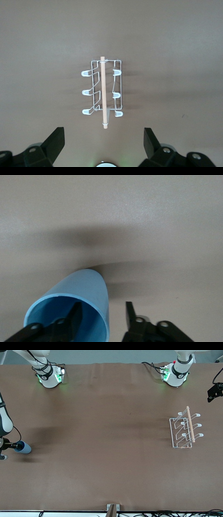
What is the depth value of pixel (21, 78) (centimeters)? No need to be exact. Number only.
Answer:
63
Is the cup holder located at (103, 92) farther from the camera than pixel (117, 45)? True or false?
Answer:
false
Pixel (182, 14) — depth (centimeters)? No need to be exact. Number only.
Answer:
56
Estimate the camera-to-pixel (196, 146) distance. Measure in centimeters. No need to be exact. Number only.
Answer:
67
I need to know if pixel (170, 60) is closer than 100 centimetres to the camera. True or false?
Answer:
true
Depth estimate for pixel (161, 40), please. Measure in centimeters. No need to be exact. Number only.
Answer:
59
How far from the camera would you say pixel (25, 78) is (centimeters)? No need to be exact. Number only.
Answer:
63
